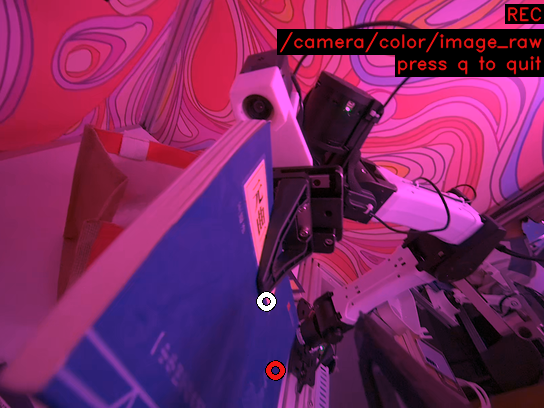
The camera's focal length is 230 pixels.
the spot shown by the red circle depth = 16.8 centimeters
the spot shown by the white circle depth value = 15.0 centimeters
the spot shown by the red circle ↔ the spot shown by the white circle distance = 5.6 centimeters
